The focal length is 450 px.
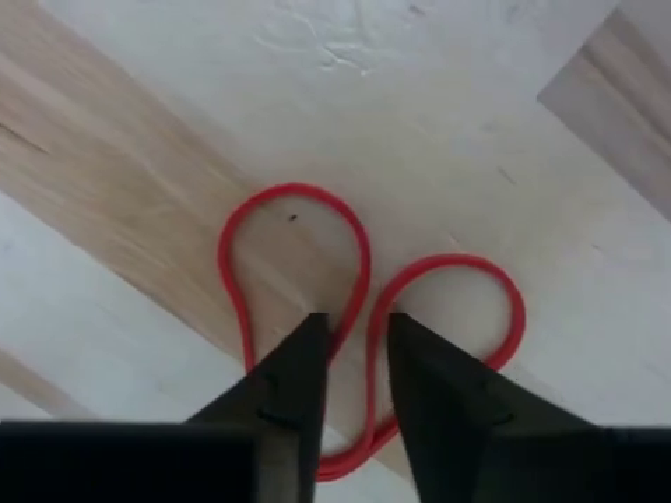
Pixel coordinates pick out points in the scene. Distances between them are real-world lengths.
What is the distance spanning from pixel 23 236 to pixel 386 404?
0.085m

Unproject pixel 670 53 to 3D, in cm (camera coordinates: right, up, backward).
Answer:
(6.1, 3.6, -8.6)

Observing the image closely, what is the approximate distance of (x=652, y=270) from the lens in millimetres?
97

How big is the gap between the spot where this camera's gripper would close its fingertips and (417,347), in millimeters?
26

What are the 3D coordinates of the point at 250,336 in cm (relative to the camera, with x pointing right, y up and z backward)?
(-1.8, -1.8, -9.7)

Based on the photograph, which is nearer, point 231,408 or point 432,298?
point 231,408

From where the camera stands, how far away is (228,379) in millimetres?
100

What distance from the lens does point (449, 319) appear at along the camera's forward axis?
0.098m

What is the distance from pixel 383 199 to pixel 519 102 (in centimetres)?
3.1

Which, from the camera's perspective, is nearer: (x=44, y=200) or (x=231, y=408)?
(x=231, y=408)

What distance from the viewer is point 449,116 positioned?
0.087 m

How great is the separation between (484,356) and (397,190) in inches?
1.66

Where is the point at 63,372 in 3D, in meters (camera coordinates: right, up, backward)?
(-0.061, -0.027, -0.098)

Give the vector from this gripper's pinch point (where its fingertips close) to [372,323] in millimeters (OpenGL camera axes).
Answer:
(2, 4, 12)

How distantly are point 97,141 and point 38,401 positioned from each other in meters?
0.061

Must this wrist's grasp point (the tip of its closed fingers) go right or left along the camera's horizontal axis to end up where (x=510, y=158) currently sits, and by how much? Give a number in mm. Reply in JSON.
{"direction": "right", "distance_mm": 29}

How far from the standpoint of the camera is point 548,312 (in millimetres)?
99

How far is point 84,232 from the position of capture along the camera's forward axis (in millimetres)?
90

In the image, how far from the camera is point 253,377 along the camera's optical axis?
71mm

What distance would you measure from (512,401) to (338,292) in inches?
1.62

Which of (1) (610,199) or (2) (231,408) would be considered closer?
(2) (231,408)

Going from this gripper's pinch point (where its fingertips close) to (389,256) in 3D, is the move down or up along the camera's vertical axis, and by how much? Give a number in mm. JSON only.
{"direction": "up", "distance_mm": 18}

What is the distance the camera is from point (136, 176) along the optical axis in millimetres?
87

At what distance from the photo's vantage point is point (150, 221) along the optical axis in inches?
3.53

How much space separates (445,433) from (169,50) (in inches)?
3.20
